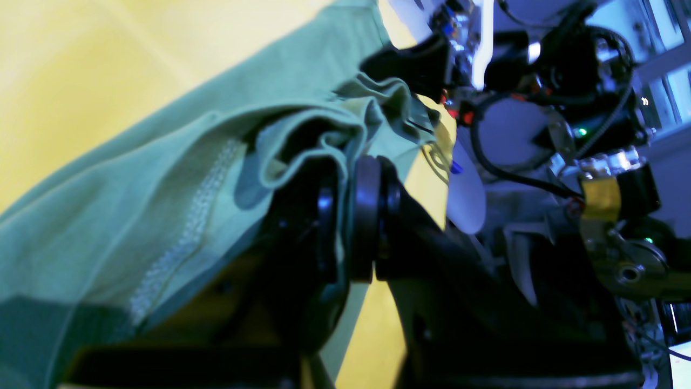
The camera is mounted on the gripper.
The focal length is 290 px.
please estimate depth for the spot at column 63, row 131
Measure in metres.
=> 0.102
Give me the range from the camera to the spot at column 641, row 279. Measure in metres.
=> 0.270
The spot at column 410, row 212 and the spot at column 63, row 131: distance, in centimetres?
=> 12.3
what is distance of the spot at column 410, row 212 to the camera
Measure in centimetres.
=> 9.1
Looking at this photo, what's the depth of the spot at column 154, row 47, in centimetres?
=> 13.5
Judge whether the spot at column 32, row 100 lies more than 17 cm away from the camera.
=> no
